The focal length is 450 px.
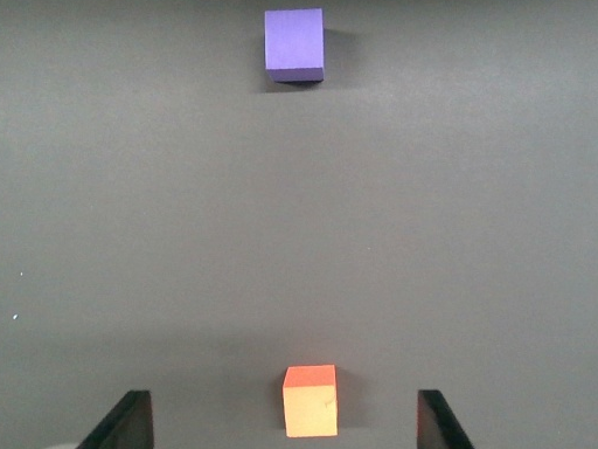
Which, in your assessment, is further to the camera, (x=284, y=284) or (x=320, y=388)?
(x=284, y=284)

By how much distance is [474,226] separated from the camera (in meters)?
0.54

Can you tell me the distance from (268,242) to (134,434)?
428 millimetres

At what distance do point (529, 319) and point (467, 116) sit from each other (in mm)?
259

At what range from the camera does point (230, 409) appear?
58.6 centimetres

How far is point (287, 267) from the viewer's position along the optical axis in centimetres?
56.4

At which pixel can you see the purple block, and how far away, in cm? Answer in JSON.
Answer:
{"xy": [294, 43], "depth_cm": 49.1}

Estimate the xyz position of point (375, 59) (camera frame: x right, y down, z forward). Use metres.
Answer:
(0.090, -0.193, 0.537)

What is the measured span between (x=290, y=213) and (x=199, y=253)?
0.13 meters

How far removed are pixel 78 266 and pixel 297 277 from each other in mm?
285

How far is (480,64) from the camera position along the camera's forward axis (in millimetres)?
528

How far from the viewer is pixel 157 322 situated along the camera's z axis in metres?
0.58

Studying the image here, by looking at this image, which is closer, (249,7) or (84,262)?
(249,7)

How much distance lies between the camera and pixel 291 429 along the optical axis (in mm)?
528

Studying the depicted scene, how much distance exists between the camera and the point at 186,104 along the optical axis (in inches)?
22.01

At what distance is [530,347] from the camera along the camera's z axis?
54.8cm

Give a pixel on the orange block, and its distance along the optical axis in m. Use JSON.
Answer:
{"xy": [311, 402], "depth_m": 0.525}

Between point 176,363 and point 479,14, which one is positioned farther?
point 176,363

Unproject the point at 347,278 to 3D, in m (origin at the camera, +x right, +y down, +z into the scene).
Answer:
(0.060, 0.068, 0.560)
